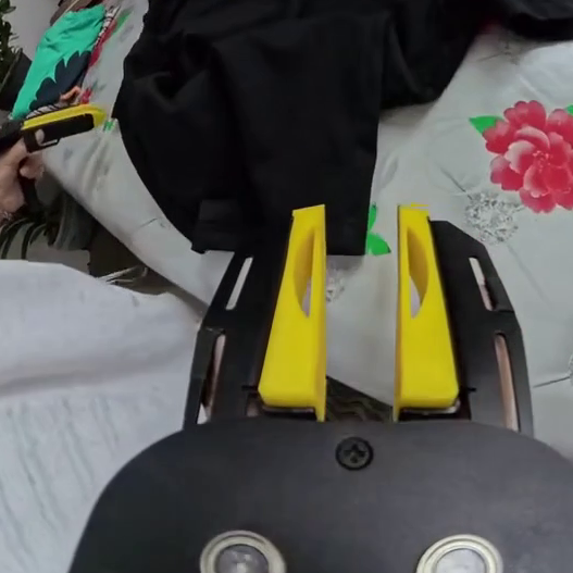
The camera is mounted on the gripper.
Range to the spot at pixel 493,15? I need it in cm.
12.6 centimetres.
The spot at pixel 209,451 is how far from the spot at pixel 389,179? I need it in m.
0.188 metres.
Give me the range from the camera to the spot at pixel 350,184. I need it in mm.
189 millimetres.
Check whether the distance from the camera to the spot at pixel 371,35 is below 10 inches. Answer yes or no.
Yes.
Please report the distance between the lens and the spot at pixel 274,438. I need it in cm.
5.5 centimetres.
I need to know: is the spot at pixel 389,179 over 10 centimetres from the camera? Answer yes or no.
Yes.
